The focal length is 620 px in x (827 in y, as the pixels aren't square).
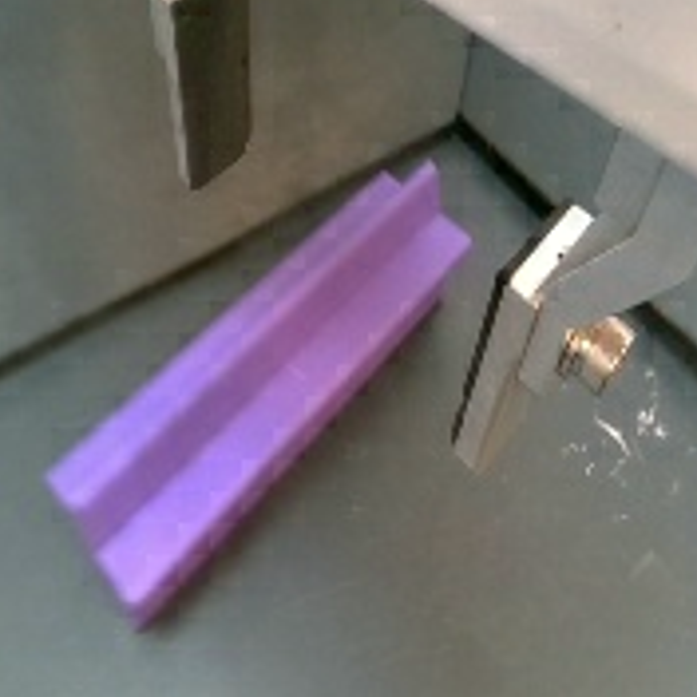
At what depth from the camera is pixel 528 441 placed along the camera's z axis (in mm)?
222

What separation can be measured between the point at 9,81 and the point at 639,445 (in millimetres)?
241

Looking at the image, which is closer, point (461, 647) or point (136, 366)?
point (461, 647)

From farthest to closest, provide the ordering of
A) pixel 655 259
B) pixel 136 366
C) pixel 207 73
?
1. pixel 136 366
2. pixel 207 73
3. pixel 655 259

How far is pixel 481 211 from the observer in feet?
0.928

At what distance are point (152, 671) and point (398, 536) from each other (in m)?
0.081

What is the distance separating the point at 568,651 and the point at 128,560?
0.128m

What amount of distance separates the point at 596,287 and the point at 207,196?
17.6 cm

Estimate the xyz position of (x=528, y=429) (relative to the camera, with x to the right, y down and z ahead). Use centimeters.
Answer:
(6.3, 2.2, 22.4)

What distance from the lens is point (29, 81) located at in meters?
0.215

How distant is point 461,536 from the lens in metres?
0.201

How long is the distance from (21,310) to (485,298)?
0.582 feet

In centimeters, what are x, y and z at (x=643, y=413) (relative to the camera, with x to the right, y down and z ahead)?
(10.6, 1.8, 23.1)

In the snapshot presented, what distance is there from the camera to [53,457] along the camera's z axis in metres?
0.204

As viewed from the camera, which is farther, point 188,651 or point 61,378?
point 61,378

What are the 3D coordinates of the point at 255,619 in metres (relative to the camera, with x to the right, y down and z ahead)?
(-0.028, 0.061, 0.181)

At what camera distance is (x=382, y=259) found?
0.724 feet

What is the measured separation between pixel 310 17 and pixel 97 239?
112 mm

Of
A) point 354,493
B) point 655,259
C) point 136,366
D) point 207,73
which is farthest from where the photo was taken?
point 136,366

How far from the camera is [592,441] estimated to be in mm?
223

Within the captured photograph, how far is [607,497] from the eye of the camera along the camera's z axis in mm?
212

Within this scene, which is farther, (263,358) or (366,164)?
(366,164)

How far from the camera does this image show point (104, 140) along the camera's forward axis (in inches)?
8.96
